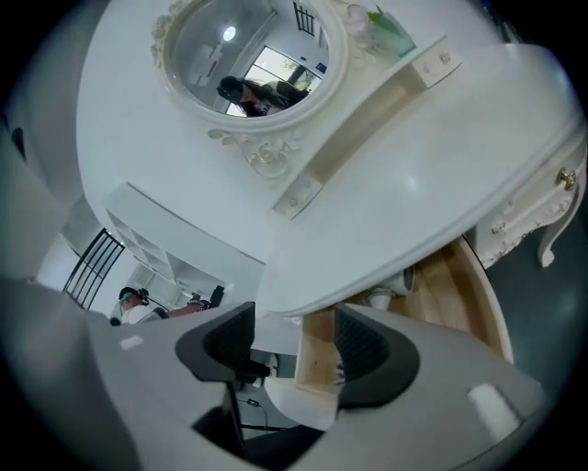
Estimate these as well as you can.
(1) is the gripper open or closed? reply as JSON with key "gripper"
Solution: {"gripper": "open"}
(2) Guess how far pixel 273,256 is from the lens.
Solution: 466 mm or so.
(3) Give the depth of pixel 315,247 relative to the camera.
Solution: Pixel 315,247 sits about 270 mm away.
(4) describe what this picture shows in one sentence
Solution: A tilted fisheye view from a gripper camera at a white vanity table with an ornate round mirror and an open drawer, with a person in the background.
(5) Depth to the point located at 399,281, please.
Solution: Roughly 161 mm from the viewpoint.
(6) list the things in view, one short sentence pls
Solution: There's a white vanity table, an ornate mirror, an open drawer with white items in it, white shelving, a person and black gripper fingers.
